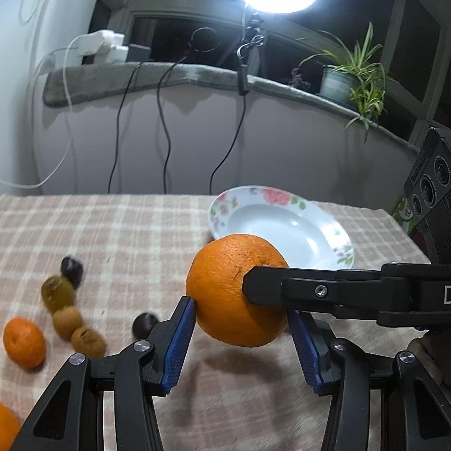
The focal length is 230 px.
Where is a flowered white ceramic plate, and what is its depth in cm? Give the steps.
Location: (305, 234)
Opposite edges: (213, 201), (354, 253)
Apparent size = √((354 - 213)² + (253 - 201)²) = 150 px
Physical size ≈ 17.9 cm
Distance = focal length × physical size / apparent size = 230 × 17.9 / 150 = 27.4 cm
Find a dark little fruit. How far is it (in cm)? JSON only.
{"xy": [71, 267], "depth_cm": 16.3}
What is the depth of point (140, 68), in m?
0.302
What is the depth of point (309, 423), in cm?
12.5
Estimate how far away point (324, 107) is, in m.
0.451
